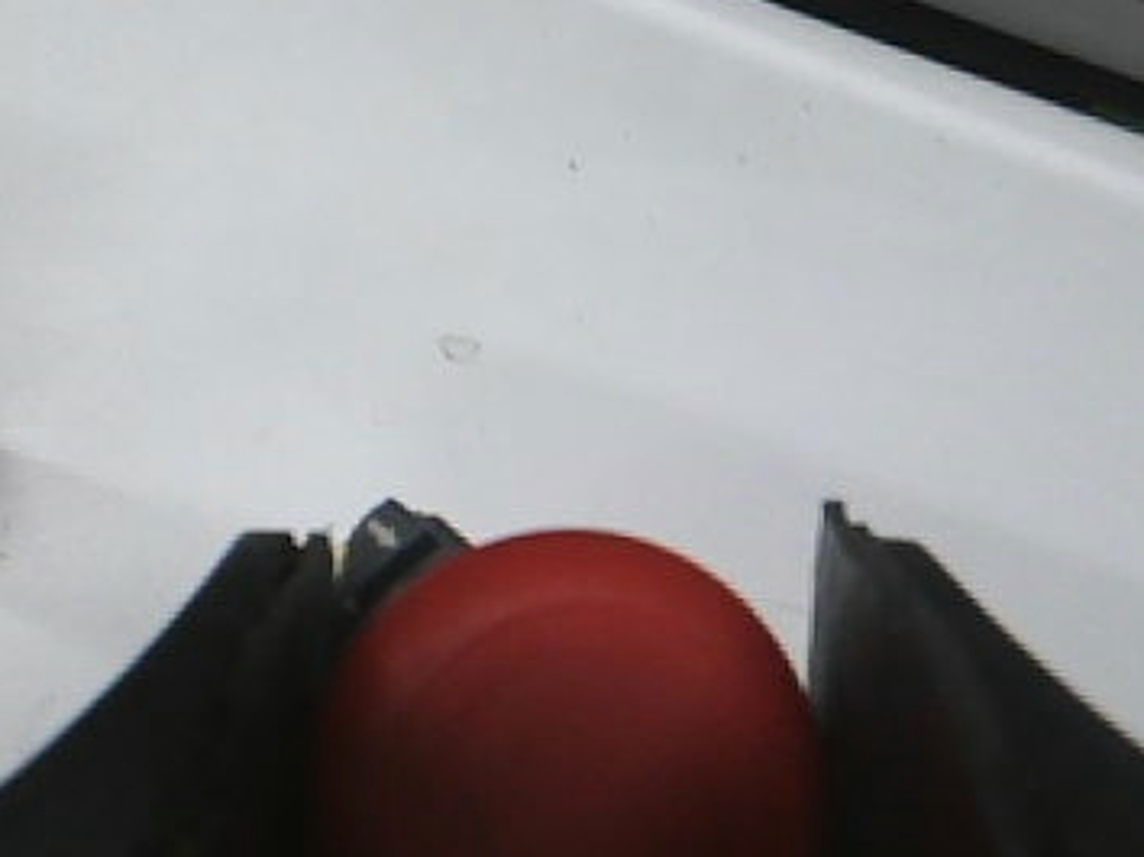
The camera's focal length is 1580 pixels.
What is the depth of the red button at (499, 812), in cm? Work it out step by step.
Actual size ≈ 3.5 cm
Edges: (305, 803), (815, 829)
Apparent size = sqrt((815 - 305)^2 + (829 - 803)^2) = 511 px
Distance from the camera = focal length * actual size / apparent size = 1580 * 3.5 / 511 = 10.8 cm
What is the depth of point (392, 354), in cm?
36.4
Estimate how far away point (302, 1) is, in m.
0.391
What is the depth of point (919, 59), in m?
0.413
